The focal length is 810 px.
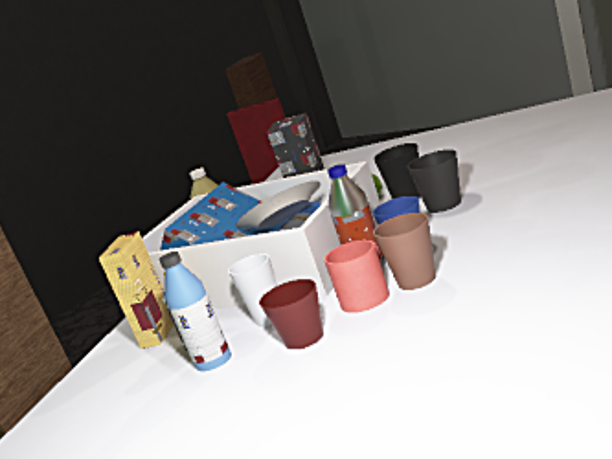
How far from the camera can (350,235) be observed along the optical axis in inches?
52.11

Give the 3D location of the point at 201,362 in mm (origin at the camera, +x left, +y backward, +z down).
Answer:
(157, -1192, 199)

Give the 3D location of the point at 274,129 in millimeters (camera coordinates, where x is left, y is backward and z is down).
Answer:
(63, -1628, -195)

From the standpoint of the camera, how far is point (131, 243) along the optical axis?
52.70 inches

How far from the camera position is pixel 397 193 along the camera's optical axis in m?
1.602

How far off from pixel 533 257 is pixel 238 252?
46.9 cm

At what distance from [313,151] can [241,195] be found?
176 millimetres

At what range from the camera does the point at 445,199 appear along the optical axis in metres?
1.484

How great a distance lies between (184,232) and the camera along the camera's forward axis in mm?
1450

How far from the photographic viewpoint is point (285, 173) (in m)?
1.659

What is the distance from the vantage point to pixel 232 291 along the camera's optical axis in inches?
54.46

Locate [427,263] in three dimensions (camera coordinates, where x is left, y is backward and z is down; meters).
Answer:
(-0.180, -1.216, 0.052)

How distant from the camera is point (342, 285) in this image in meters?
1.207

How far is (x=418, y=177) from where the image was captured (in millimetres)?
1478
